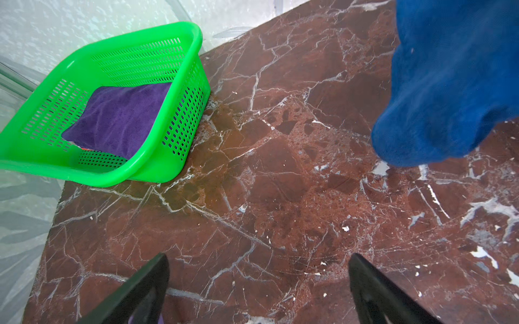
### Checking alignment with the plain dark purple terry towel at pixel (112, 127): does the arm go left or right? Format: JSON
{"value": "left"}

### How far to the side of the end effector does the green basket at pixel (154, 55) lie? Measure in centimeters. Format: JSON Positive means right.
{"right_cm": -19.5}

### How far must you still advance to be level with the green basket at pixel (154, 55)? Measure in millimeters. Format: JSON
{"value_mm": 338}

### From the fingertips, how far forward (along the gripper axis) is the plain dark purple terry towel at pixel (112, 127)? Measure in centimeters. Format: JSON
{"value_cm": 26.9}

